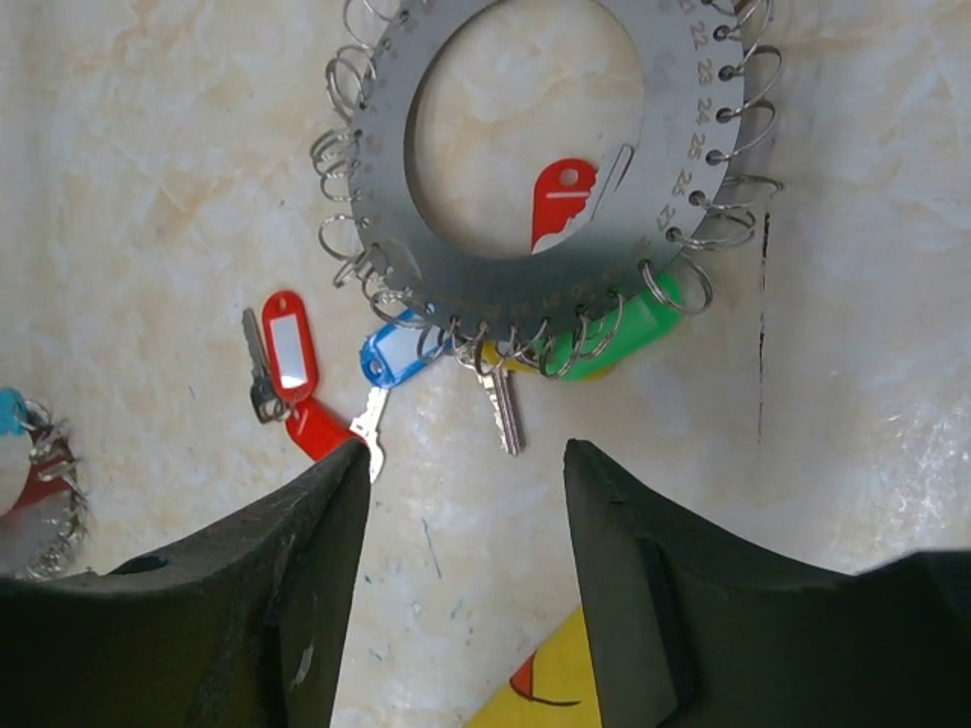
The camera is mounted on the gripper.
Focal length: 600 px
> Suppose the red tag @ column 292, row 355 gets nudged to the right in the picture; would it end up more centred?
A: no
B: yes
B
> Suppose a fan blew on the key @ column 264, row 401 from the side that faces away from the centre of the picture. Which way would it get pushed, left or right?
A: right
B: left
A
